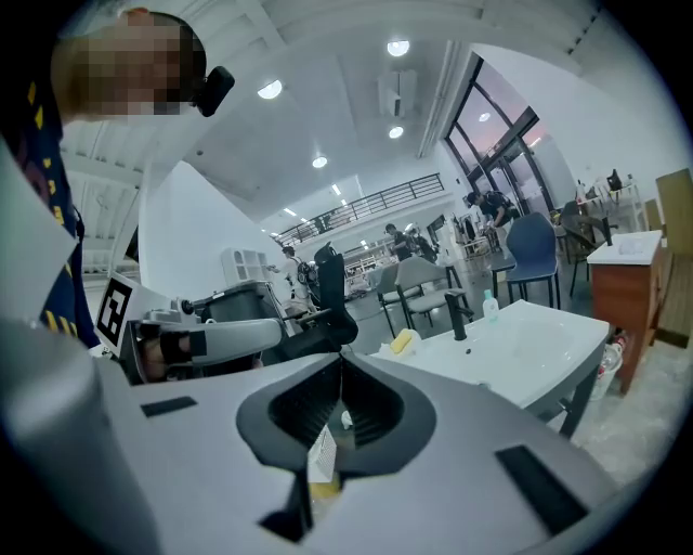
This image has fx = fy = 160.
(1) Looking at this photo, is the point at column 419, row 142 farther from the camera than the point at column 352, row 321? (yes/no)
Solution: yes
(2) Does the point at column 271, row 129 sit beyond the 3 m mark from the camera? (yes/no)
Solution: yes
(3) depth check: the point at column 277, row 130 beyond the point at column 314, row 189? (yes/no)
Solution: no
